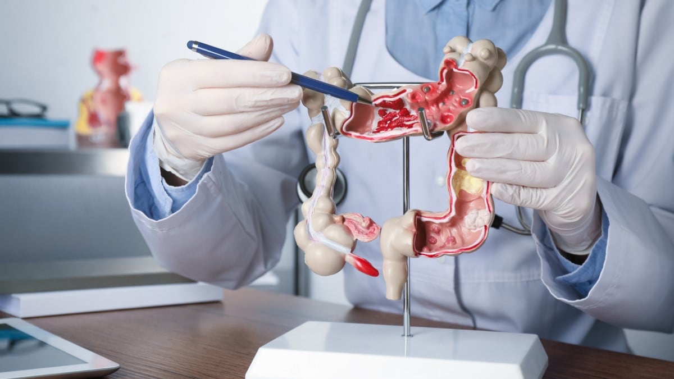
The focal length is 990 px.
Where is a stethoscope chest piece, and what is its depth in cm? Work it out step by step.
Location: (311, 184)
Edges: (297, 181), (346, 188)
Apparent span = √((346 − 297)² + (188 − 181)²) = 49 px
Physical span ≈ 4.4 cm
Depth = focal length × physical span ÷ apparent span = 990 × 4.4 ÷ 49 = 88.9 cm
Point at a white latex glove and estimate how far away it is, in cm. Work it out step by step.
Location: (538, 169)
Edges: (473, 110), (600, 228)
Apparent span = √((600 − 473)² + (228 − 110)²) = 173 px
Physical span ≈ 12.1 cm
Depth = focal length × physical span ÷ apparent span = 990 × 12.1 ÷ 173 = 69.2 cm
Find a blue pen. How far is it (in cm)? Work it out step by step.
Location: (294, 80)
Edges: (187, 43), (370, 103)
Apparent span = √((370 − 187)² + (103 − 43)²) = 193 px
Physical span ≈ 13.0 cm
Depth = focal length × physical span ÷ apparent span = 990 × 13.0 ÷ 193 = 66.7 cm
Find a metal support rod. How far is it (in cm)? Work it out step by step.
Location: (405, 210)
Edges: (406, 136), (406, 336)
Apparent span = 336 − 136 = 200 px
Physical span ≈ 14.8 cm
Depth = focal length × physical span ÷ apparent span = 990 × 14.8 ÷ 200 = 73.3 cm
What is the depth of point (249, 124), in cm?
73.1
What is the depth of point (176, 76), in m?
0.738
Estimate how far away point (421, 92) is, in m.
0.692
